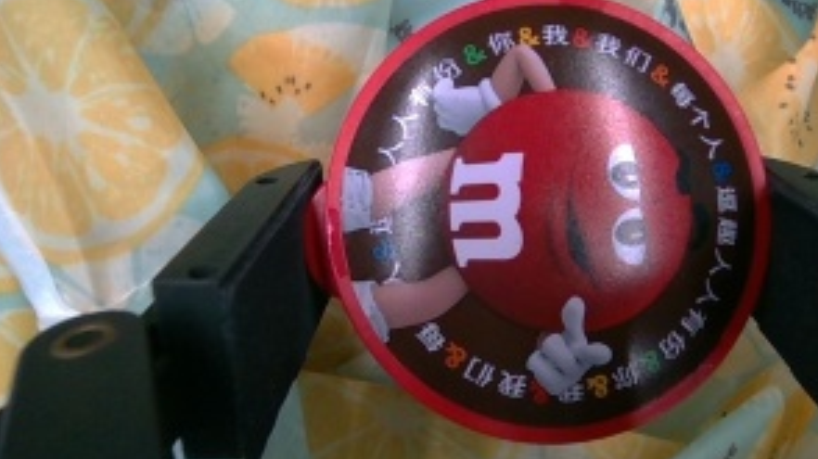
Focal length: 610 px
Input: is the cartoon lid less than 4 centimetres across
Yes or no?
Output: no
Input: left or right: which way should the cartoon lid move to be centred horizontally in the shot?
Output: left
